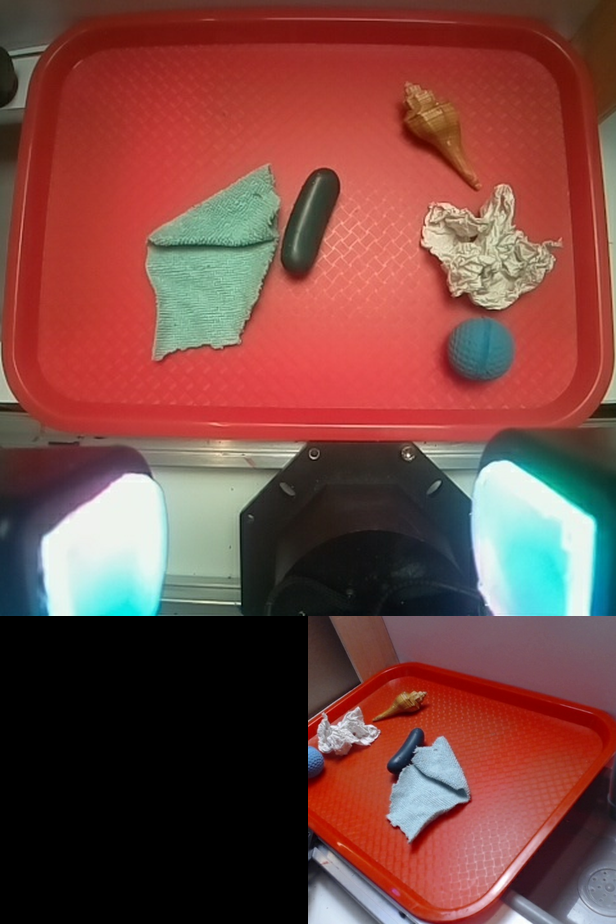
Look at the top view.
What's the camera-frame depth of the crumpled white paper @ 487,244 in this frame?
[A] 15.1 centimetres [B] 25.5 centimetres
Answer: B
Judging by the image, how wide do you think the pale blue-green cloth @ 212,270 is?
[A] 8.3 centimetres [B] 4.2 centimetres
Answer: A
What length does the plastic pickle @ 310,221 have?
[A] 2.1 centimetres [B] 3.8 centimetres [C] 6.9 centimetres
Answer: C
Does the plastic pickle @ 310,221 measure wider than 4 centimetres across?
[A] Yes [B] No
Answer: B
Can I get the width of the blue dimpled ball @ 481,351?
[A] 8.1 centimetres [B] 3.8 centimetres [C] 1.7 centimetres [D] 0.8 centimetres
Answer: B
